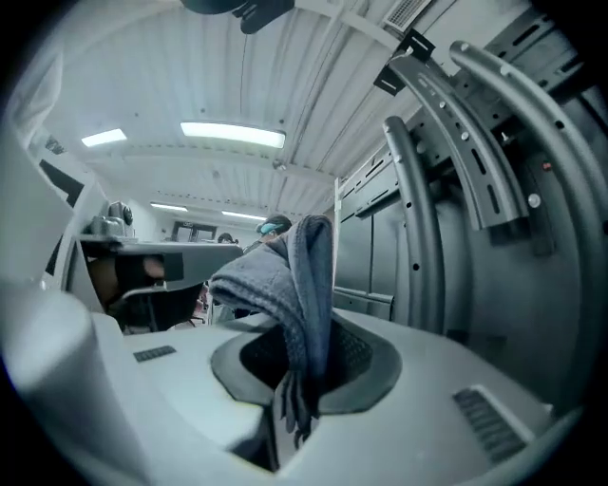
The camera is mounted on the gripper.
farther of the point at column 371, row 259 and the point at column 195, row 182 ... the point at column 195, row 182
farther item, the point at column 260, row 292 vs the point at column 293, row 151 ... the point at column 293, row 151
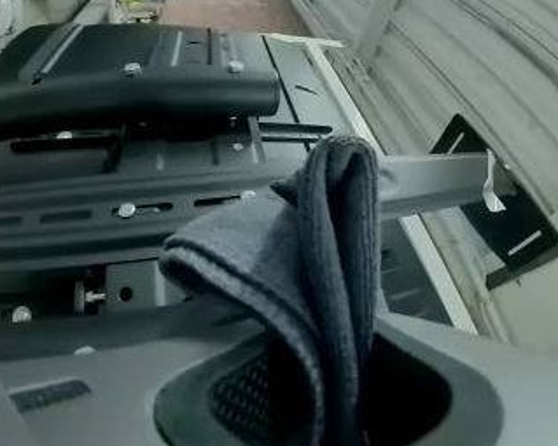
farther of the point at column 168, row 154 and the point at column 546, row 196 ... the point at column 546, row 196
farther item, the point at column 481, row 156 vs the point at column 203, row 160 ... the point at column 481, row 156
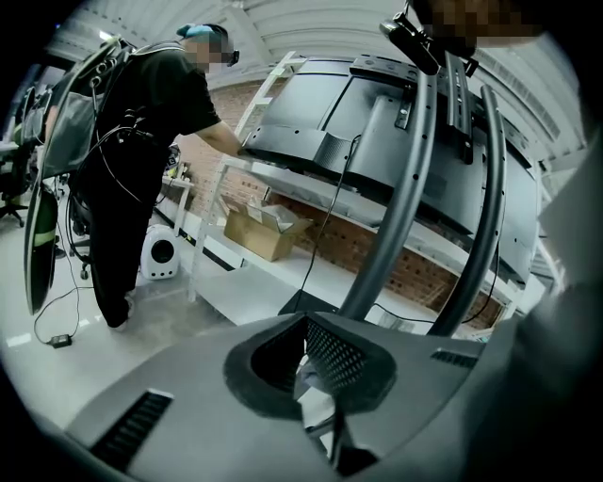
farther of the point at column 421, row 263 and the point at column 377, row 283 ... the point at column 421, row 263
farther item, the point at column 320, row 279 vs the point at column 263, row 312 ... the point at column 263, row 312
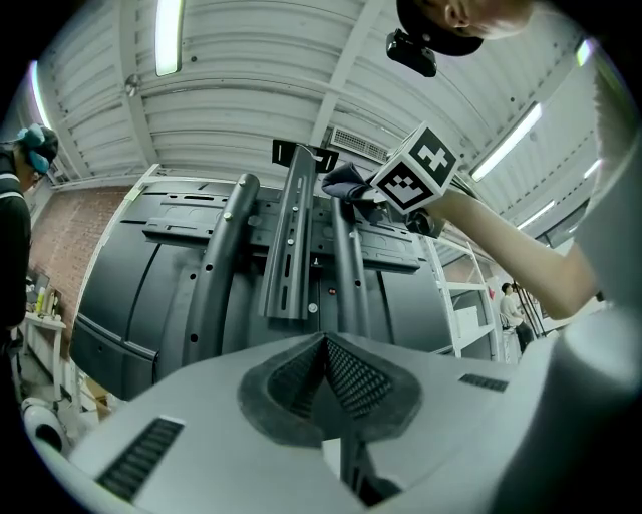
farther of the point at column 298, row 249 and the point at column 196, row 188 ... the point at column 196, row 188
